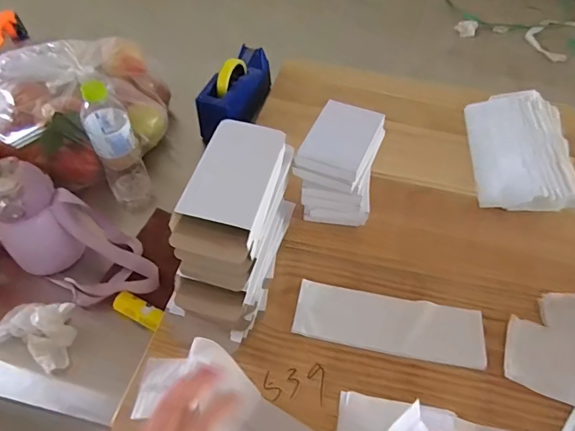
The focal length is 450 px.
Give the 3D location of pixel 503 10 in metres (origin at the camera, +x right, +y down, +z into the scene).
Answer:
(0.993, -0.942, 2.046)

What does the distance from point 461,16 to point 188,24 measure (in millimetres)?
1254

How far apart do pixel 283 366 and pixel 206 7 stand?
1.982 metres

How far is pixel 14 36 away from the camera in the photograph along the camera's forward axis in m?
1.063

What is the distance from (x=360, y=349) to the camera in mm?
584

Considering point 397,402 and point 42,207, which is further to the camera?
point 42,207

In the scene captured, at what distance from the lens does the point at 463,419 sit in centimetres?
52.4

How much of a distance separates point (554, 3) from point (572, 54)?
37.7 cm

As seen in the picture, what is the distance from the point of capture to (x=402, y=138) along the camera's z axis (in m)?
0.834

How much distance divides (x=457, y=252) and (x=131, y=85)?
627 millimetres

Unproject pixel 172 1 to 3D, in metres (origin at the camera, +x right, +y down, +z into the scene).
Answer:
(-0.529, -0.986, 2.078)

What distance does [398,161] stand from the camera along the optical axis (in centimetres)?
79.2

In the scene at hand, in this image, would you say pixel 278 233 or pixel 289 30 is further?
pixel 289 30

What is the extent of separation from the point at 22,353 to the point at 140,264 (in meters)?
0.207

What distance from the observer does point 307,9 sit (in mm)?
2060

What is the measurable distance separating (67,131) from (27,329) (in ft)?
1.046

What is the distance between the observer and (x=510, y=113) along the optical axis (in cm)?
82.2

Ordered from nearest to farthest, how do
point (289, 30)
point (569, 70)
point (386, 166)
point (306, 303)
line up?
point (306, 303) < point (386, 166) < point (569, 70) < point (289, 30)

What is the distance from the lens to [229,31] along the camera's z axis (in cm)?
217.5

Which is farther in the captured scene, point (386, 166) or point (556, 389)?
point (386, 166)

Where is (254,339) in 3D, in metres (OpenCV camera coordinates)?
(-0.042, 0.159, 0.575)

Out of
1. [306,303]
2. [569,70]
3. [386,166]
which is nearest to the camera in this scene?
[306,303]

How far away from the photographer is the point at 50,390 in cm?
60.8
